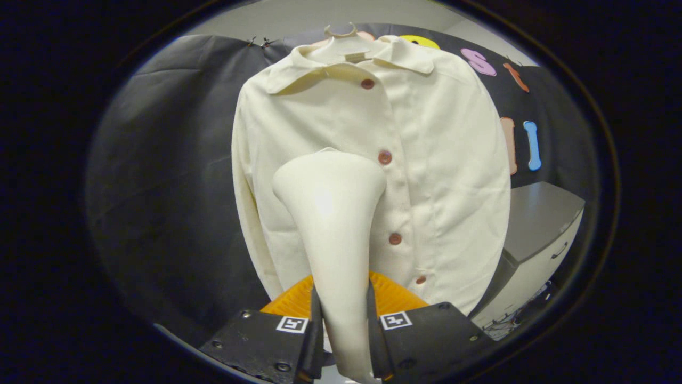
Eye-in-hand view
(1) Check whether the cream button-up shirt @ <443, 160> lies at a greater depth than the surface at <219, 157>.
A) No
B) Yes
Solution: A
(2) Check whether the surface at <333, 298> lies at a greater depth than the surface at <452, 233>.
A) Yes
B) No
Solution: B
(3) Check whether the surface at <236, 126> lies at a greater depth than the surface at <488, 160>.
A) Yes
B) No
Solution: A
